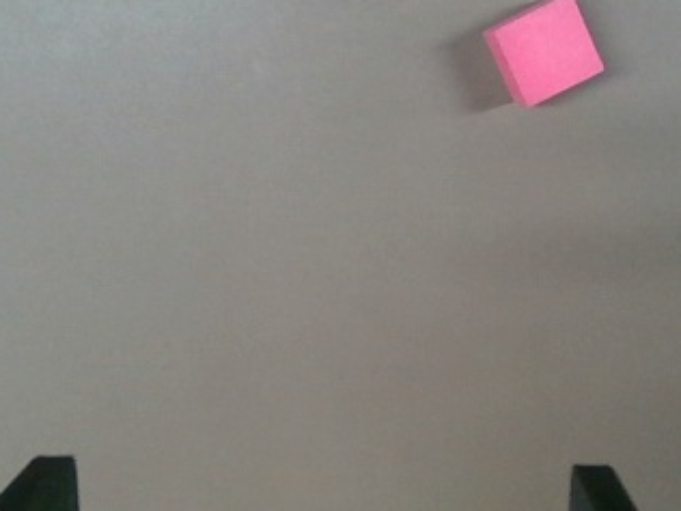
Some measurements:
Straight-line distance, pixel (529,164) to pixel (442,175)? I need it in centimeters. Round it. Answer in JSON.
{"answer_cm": 7}
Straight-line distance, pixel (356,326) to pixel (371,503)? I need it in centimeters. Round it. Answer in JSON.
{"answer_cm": 16}
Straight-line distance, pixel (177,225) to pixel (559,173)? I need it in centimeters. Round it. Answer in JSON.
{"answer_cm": 30}
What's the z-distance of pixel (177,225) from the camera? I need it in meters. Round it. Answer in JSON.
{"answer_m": 0.67}
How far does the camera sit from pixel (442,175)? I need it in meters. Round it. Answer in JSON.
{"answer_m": 0.65}
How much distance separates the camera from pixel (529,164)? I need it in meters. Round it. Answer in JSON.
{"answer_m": 0.64}
